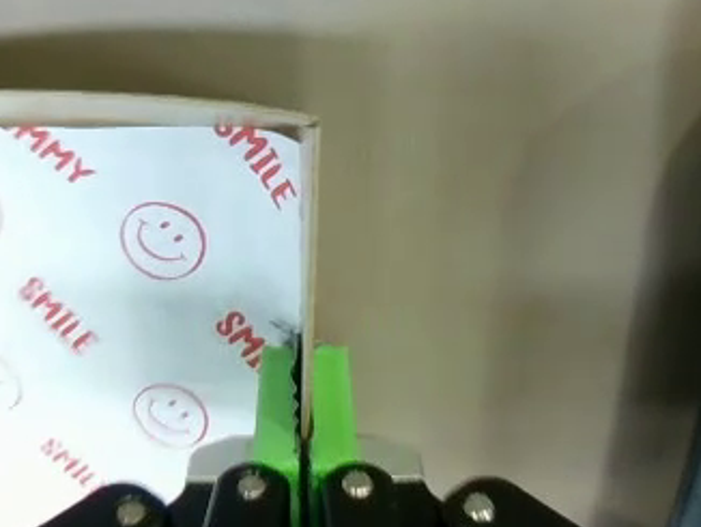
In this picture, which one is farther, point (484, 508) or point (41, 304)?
point (41, 304)

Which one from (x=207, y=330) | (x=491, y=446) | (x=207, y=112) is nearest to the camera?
(x=207, y=112)

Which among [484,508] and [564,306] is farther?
[564,306]

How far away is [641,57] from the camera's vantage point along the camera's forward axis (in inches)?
5.45

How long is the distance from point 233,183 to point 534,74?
0.196 feet

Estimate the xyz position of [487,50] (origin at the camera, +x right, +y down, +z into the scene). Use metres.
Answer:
(0.026, -0.039, 0.139)

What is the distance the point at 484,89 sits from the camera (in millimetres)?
142

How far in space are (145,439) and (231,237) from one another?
2.07 inches

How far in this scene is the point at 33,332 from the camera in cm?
15.2

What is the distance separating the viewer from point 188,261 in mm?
145

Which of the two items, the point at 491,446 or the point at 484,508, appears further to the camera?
the point at 491,446

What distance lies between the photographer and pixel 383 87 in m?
0.143

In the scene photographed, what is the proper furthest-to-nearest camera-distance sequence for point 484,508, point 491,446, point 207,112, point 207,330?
1. point 491,446
2. point 207,330
3. point 207,112
4. point 484,508

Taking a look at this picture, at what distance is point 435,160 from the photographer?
0.149 metres

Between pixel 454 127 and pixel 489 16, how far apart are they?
0.88 inches

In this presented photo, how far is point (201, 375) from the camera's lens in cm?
15.6

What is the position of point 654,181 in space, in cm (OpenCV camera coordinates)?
(6.1, -1.5, 14.9)

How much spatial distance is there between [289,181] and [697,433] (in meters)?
0.095

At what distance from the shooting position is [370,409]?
0.570 feet

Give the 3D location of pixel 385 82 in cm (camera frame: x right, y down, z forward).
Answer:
(0.7, -3.4, 14.3)

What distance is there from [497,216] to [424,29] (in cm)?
4.0

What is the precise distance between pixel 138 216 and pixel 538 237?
0.078 m

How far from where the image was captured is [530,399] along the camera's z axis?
0.171 m
